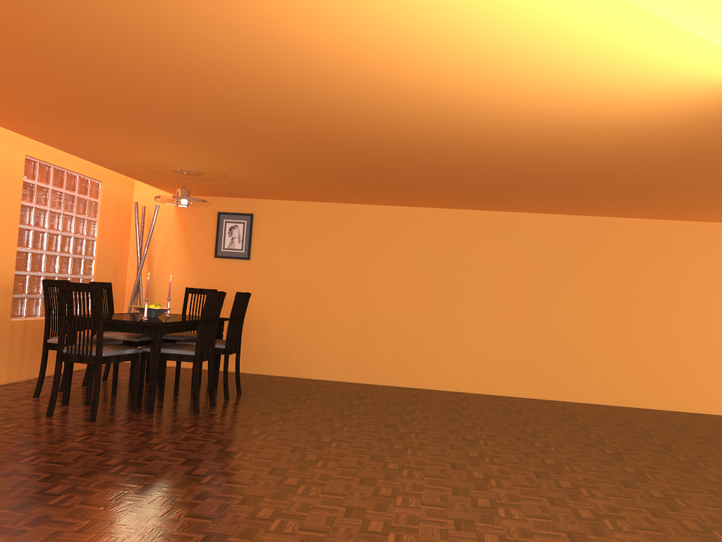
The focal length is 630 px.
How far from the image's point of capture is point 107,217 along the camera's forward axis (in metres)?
5.89

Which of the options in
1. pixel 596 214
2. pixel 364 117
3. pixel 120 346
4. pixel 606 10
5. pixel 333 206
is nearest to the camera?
pixel 606 10

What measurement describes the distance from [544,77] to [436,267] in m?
3.62

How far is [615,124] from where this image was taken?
9.51ft

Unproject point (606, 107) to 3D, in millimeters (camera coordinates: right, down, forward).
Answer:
(1048, -696, 2667)

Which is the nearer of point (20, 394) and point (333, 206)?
point (20, 394)

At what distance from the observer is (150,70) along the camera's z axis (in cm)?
261

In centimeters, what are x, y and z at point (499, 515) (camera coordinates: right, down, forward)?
(56, 98, 252)

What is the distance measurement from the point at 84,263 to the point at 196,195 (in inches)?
49.4

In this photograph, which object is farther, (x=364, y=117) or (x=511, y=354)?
(x=511, y=354)

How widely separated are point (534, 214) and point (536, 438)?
2471 millimetres

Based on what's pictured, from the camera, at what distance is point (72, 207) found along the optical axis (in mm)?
5350

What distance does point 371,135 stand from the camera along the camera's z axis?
340 centimetres

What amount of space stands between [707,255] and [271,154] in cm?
407

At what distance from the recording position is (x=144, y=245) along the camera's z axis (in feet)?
20.7

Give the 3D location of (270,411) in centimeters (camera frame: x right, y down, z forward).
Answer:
(-62, 97, 429)

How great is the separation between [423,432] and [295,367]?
2.32 m

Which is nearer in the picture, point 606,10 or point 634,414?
point 606,10

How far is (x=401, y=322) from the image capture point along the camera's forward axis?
19.5ft

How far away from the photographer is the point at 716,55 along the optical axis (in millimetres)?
2061

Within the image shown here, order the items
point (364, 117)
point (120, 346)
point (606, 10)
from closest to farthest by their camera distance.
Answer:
point (606, 10), point (364, 117), point (120, 346)

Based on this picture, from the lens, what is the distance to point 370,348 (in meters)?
5.97

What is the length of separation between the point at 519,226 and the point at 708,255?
1689 mm
